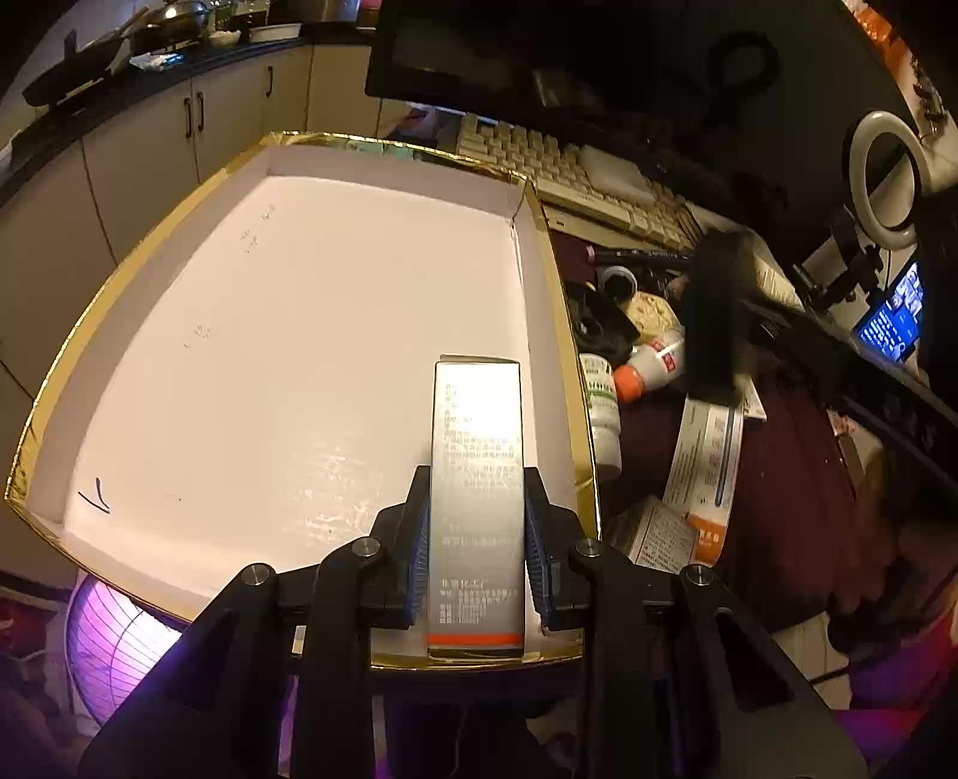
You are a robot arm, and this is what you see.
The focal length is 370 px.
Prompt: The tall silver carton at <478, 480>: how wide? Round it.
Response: roughly 3 cm

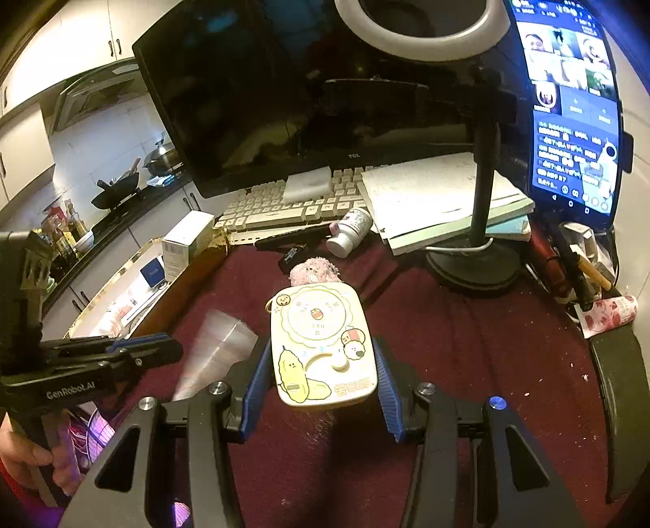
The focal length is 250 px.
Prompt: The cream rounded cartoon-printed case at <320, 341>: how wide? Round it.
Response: roughly 4 cm

